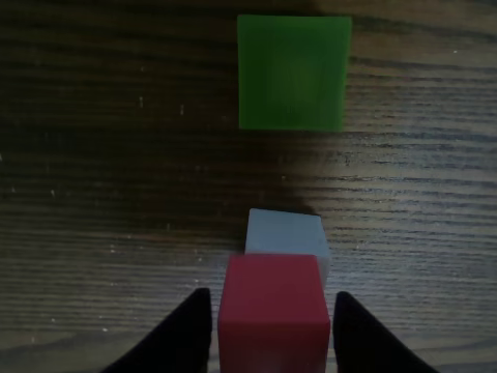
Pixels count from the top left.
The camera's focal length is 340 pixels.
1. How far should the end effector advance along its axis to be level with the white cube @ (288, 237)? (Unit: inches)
Around 0.6 in forward.
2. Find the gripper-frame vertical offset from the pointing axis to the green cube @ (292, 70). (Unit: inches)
Go 2.5 in up.
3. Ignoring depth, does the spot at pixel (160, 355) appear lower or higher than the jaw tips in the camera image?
In the camera image, the spot at pixel (160, 355) appears lower than the jaw tips.
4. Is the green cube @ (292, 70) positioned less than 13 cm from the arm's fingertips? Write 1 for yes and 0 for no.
1
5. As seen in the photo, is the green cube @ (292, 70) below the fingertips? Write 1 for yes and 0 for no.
0.
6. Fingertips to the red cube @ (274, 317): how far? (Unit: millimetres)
Around 24 mm, I'd say.
